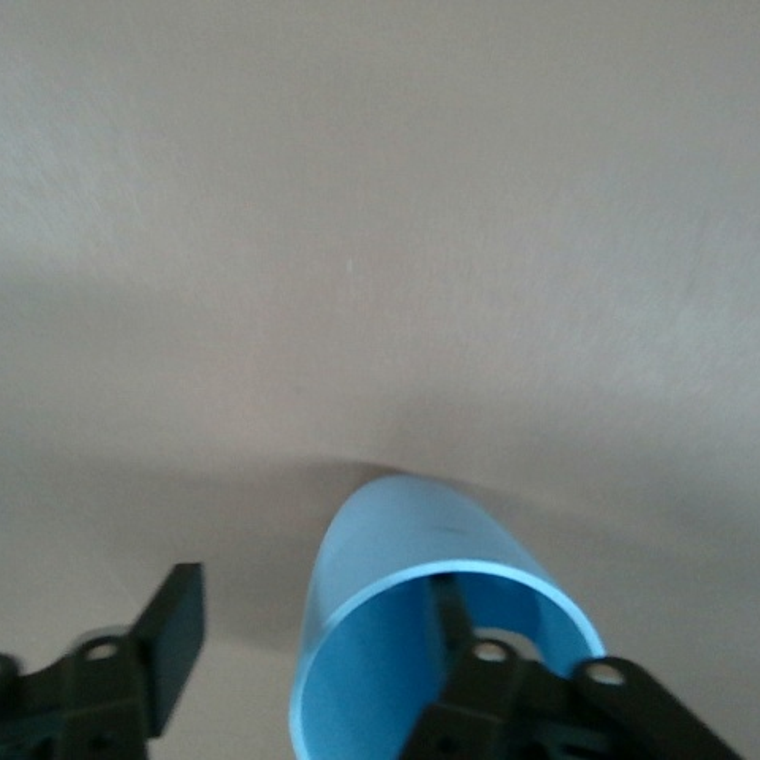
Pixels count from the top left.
TCP to the blue cup at (368, 668), side/vertical/depth components (inches)? Number only. Count left and down and forward as positive.
(-0.6, +1.0, +0.8)
